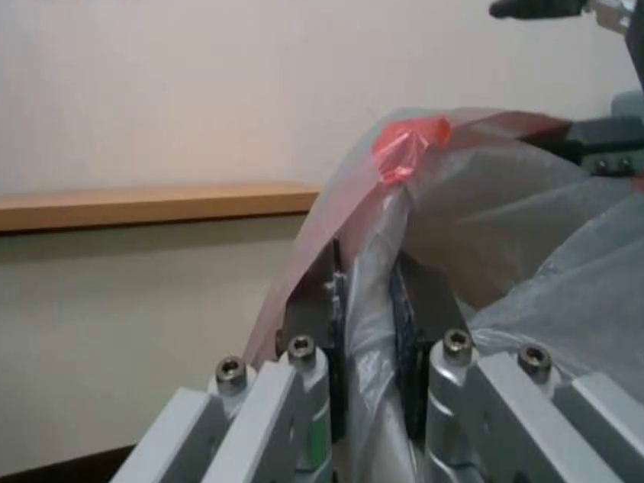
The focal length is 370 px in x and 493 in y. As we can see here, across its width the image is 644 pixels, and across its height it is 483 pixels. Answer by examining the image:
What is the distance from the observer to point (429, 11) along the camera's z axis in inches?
28.98

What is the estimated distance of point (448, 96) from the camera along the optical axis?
77.0 cm

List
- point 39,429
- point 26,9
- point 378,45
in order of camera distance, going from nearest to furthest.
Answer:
point 39,429 → point 26,9 → point 378,45

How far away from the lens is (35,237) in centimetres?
30.3

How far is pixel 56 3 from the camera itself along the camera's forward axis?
1.812 feet

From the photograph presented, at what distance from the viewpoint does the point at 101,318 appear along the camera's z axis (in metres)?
0.324

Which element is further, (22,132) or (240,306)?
(22,132)

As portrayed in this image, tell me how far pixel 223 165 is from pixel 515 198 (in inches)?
22.28

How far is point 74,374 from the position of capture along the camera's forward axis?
1.056 ft

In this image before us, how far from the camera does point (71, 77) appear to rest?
0.567 meters

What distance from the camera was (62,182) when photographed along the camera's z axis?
578 mm

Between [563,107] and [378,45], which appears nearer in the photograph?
[563,107]

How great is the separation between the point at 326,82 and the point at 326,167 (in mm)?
118

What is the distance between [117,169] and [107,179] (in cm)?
2.0

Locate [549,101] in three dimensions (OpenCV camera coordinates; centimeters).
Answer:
(34.9, -16.2, 55.8)

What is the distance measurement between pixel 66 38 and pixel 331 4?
427 mm

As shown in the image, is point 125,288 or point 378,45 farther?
point 378,45

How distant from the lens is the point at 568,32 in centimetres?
54.3

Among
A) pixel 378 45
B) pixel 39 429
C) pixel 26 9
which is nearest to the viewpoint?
pixel 39 429

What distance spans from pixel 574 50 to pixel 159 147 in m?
0.659

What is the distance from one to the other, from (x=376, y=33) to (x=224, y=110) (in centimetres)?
30.8

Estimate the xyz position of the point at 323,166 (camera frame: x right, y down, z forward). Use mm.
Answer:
(4, -105, 704)

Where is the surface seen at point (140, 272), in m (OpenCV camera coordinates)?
(-0.158, 0.020, 0.329)
